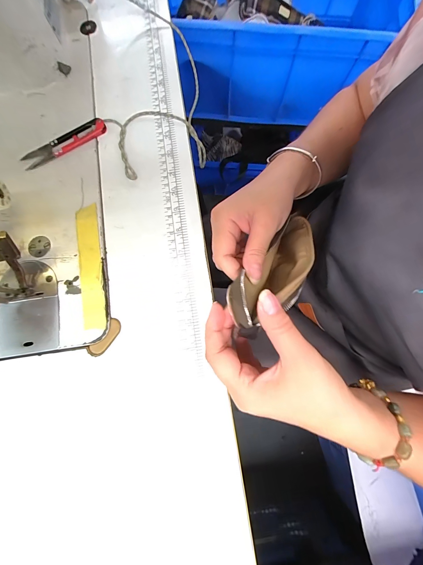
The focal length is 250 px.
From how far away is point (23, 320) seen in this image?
0.27m

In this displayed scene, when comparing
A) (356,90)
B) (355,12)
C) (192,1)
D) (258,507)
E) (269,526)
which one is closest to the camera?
(356,90)

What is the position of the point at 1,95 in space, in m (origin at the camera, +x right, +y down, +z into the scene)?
(-0.264, -0.235, 0.315)

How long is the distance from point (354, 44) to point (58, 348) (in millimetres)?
641

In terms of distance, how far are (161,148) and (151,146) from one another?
0.47 inches

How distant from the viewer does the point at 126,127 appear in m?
0.31

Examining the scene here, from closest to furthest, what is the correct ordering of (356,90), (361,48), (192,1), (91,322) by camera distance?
(91,322)
(356,90)
(361,48)
(192,1)

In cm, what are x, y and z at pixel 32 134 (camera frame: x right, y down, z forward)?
(-22.4, -18.5, 31.3)

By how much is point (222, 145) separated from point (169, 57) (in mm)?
545

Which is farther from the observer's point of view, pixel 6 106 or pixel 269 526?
pixel 269 526

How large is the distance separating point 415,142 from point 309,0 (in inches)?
26.57

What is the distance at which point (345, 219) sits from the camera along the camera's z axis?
249 millimetres

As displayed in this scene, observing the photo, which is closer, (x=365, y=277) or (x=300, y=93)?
(x=365, y=277)

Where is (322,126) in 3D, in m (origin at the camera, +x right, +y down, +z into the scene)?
(0.134, -0.188, 0.301)

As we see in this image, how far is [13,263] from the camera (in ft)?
0.83

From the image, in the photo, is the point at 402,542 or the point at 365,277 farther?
the point at 402,542

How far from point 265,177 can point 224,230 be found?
0.08 meters

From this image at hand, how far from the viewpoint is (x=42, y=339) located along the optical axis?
26.4 cm

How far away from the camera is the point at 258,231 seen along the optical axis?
0.24 m

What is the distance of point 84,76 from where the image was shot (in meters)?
0.33

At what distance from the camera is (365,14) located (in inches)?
23.35

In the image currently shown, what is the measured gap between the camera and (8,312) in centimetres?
26.8

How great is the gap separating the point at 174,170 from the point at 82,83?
17.9cm
